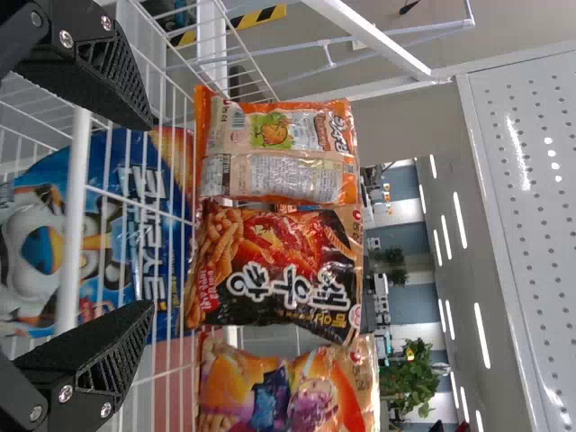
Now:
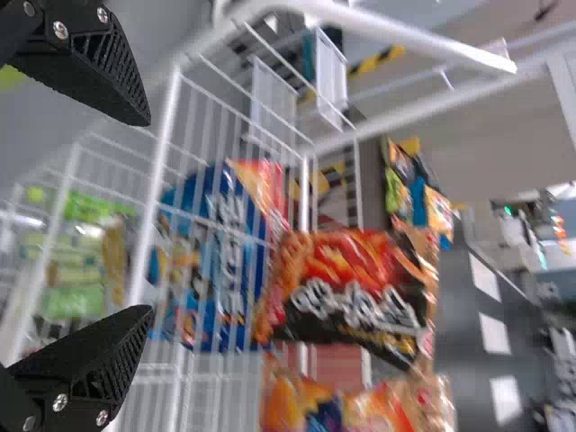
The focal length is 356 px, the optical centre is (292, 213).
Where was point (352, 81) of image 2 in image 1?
[231, 34]
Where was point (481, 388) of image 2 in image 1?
hidden
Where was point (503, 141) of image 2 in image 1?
[366, 119]
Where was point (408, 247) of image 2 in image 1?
[337, 226]
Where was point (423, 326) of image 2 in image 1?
[354, 303]
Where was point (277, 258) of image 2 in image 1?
[204, 239]
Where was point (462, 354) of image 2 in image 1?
hidden
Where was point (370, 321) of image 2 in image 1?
[306, 303]
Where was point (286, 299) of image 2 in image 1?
[220, 284]
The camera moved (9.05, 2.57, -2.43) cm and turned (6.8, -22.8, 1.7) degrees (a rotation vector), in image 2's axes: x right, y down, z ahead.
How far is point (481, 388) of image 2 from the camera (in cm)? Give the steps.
Same point in image 1: hidden, so can't triangulate
Depth by eye ≈ 444.3 cm
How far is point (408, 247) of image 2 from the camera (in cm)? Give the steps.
Same point in image 1: (337, 226)
Lens distortion: small
With the camera's turn undone = (337, 226) rotated by (-6.8, 22.8, -1.7) degrees = (501, 270)
Shift in x = 501 - 408 = 93 px
Pixels from centre = 501 - 292 = 209 px
Depth = (focal length · move right - pixels from centre · move ahead) / shift = (356 · 9.05 - 209 · (-2.43)) / 93 = (3221.8 - (-507.87)) / 93 = 3729.67 / 93 = 40.1 cm
